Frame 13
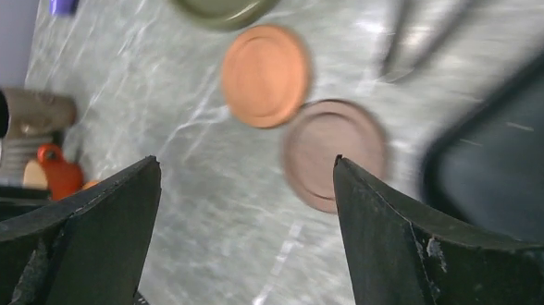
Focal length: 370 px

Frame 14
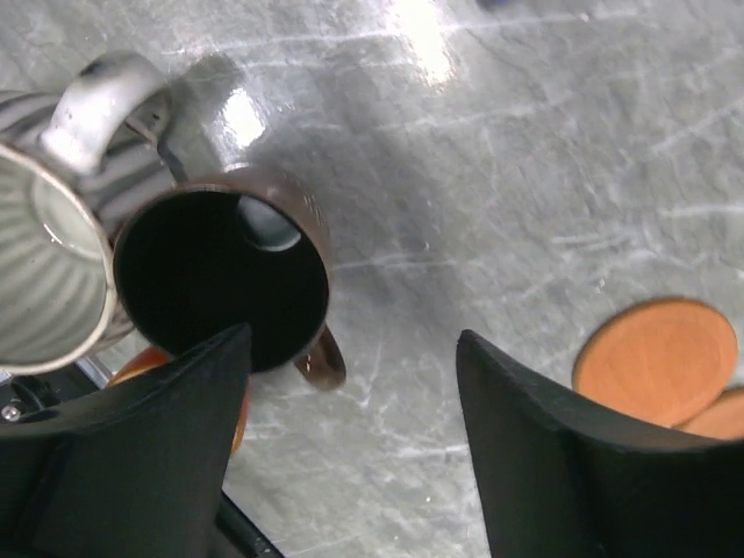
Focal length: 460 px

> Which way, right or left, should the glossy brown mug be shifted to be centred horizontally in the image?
Right.
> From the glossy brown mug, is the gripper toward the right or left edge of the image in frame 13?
Right.
